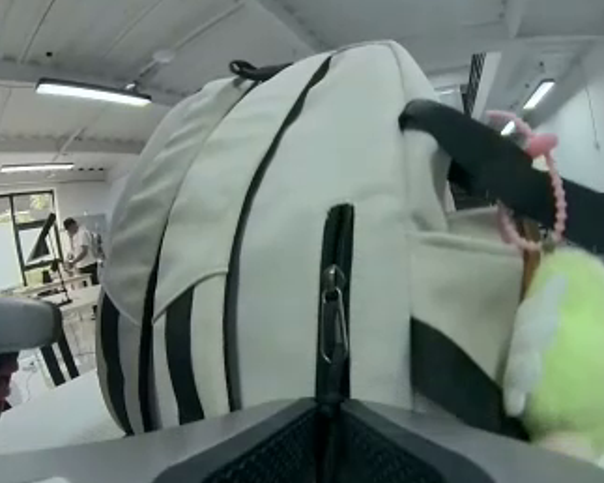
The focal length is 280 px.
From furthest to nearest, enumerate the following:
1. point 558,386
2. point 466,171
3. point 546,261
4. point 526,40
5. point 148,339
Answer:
point 526,40 > point 148,339 > point 466,171 > point 546,261 > point 558,386

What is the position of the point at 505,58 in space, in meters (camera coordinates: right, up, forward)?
(2.317, 2.209, 2.517)

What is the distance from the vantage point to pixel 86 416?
0.302 meters

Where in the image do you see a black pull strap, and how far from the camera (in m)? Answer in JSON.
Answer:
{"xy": [331, 292], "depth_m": 0.114}

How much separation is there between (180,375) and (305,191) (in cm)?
11.2

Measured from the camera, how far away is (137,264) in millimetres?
183

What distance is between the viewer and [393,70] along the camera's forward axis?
0.592 ft

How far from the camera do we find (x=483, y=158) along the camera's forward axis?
11.4 centimetres

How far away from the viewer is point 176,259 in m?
0.155

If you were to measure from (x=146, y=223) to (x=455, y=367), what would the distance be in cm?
21.0

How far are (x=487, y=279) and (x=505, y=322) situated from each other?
0.070 feet

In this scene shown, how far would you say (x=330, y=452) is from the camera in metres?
0.093

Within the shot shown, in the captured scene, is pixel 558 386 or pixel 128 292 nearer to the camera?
pixel 558 386

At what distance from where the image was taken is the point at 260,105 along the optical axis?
8.50 inches

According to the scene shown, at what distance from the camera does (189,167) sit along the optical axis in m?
0.204

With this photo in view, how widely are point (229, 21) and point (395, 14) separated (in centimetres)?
155.0

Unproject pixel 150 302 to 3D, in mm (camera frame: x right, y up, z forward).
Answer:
(-100, -38, 172)

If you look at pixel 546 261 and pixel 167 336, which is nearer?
pixel 546 261
